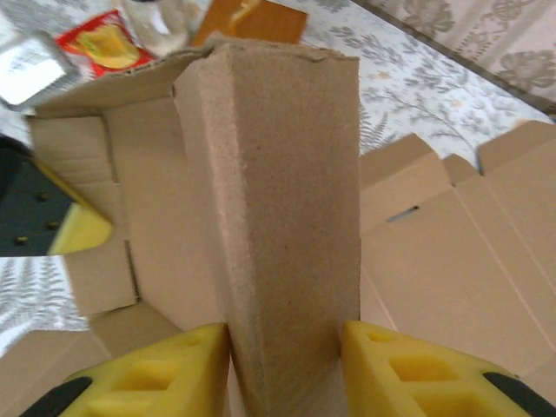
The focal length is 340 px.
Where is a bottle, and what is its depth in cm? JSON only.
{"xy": [161, 22], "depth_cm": 35.9}
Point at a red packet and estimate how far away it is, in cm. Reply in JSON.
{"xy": [101, 39], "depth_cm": 37.5}
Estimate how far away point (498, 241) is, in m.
0.39
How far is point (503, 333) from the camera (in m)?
0.36
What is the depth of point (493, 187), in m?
0.40
